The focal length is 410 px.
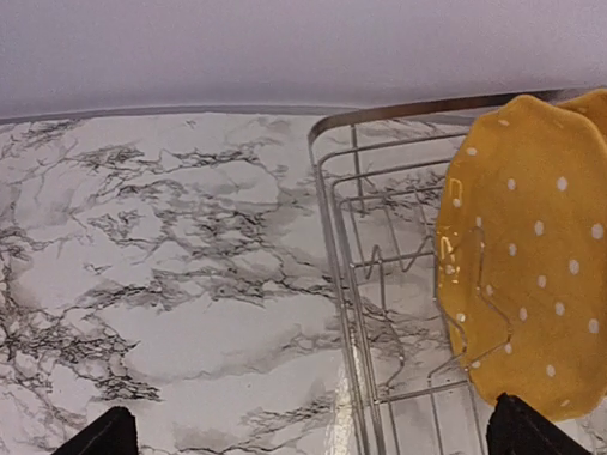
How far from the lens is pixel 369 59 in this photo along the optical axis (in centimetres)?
40.0

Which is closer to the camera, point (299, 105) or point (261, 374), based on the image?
point (261, 374)

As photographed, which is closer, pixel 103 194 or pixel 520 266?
pixel 520 266

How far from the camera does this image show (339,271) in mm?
352

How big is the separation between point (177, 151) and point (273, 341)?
0.246 meters

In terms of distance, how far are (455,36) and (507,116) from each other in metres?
0.177

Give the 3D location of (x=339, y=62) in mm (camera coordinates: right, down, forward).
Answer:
(38, -173, 412)

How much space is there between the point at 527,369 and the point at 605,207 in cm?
11.3

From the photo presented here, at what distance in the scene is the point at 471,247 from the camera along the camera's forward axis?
11.42 inches

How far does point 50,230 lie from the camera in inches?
16.52

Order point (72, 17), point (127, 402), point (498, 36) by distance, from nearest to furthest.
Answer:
point (127, 402)
point (498, 36)
point (72, 17)

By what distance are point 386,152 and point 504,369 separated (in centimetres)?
24.5

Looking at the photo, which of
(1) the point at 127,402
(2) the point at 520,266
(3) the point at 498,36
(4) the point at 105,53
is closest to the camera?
(2) the point at 520,266

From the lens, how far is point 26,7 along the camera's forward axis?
381 mm

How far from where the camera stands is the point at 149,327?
1.140 feet

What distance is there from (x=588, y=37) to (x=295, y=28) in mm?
298

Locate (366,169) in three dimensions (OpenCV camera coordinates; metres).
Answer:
(0.063, -0.057, 0.402)

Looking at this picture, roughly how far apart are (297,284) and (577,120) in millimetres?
253

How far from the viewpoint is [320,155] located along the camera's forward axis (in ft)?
1.373

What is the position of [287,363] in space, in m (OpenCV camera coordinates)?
(-0.012, 0.108, 0.319)

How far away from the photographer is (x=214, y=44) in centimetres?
41.6

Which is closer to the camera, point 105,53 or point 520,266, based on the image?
point 520,266

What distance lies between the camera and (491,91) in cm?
39.9
